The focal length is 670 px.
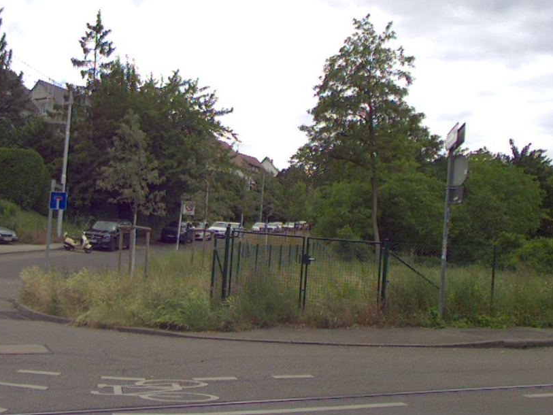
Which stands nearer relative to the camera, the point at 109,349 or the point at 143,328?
the point at 109,349

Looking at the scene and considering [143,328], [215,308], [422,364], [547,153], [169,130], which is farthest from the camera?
[547,153]

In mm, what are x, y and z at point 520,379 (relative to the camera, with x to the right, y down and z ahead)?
(2758, 1923, 8364)

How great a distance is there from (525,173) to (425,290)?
6209 centimetres

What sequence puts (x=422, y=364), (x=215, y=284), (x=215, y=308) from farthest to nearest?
(x=215, y=284)
(x=215, y=308)
(x=422, y=364)

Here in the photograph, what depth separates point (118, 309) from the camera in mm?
12023

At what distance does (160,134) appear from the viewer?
151ft

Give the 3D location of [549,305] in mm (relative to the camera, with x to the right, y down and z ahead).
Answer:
(5551, 1979, 15218)

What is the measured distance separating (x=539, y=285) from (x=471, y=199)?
1857 inches

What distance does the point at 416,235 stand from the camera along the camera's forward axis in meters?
64.7

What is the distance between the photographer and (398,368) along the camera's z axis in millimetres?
8636

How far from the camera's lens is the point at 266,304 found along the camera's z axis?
12553mm

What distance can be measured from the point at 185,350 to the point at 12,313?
4.98 metres

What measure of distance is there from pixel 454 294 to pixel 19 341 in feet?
29.9

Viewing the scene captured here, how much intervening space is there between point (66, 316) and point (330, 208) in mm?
49014

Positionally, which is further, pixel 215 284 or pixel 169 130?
pixel 169 130

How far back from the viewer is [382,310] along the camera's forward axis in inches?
532

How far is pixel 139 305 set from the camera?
11.9 m

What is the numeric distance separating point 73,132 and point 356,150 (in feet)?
61.1

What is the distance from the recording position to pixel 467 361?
31.3 feet

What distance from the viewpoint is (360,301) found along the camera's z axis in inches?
522

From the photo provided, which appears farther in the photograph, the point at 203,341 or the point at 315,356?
the point at 203,341

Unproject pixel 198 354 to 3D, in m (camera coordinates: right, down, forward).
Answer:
(-1.04, 1.87, 8.78)
